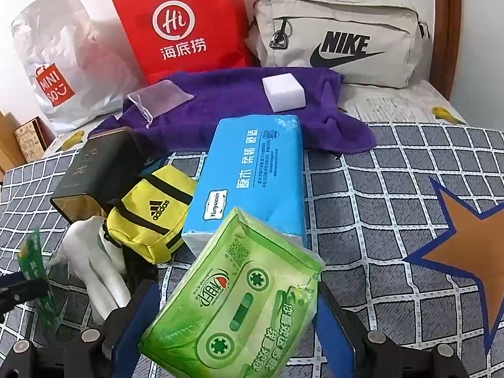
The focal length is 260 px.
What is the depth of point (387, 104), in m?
0.34
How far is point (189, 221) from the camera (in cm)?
19.1
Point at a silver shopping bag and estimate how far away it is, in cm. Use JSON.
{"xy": [62, 56], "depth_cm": 34.0}
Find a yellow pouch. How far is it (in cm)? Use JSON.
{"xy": [149, 218], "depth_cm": 23.7}
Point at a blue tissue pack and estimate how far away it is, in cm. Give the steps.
Pixel: (253, 181)
Edges: (197, 186), (302, 181)
Apparent size = sqrt((302 - 197)^2 + (186 - 181)^2) = 105 px
Physical size: about 8.6 cm
Distance = focal length * physical size / apparent size = 260 * 8.6 / 105 = 21.3 cm
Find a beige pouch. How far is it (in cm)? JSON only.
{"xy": [342, 39], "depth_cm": 33.8}
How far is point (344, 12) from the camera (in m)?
0.32
